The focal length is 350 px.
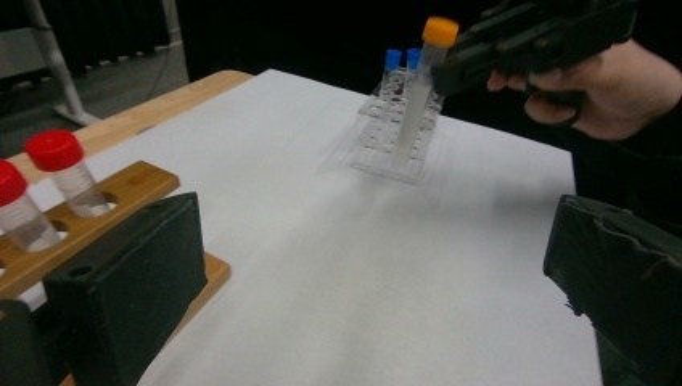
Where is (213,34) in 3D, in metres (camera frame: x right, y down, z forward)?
(-0.504, -0.628, 1.370)

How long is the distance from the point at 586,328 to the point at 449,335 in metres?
0.112

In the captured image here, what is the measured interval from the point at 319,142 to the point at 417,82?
0.213 metres

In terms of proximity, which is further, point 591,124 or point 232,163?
point 232,163

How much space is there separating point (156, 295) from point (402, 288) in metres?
0.235

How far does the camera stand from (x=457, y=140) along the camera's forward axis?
48.6cm

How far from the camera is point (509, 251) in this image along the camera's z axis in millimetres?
326

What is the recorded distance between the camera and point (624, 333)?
0.068m

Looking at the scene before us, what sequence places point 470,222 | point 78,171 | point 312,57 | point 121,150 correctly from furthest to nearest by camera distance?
point 312,57
point 121,150
point 470,222
point 78,171

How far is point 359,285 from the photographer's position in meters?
0.280

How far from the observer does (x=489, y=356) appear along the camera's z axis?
243 millimetres

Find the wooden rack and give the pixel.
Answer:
(89, 227)

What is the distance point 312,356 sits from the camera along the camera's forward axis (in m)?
0.231

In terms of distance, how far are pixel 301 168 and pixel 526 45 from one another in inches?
9.82

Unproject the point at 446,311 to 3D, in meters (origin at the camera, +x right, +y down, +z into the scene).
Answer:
(0.081, 0.091, 0.269)

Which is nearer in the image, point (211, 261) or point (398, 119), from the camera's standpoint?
point (211, 261)

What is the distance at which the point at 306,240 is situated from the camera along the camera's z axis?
12.28 inches

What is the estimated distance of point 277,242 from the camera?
12.11 inches
